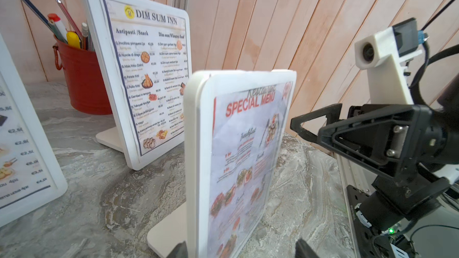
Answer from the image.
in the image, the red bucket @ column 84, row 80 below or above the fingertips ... Above.
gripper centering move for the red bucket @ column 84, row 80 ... Left: 11.0 inches, then up: 2.1 inches.
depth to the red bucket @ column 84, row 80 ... 12.2 inches.
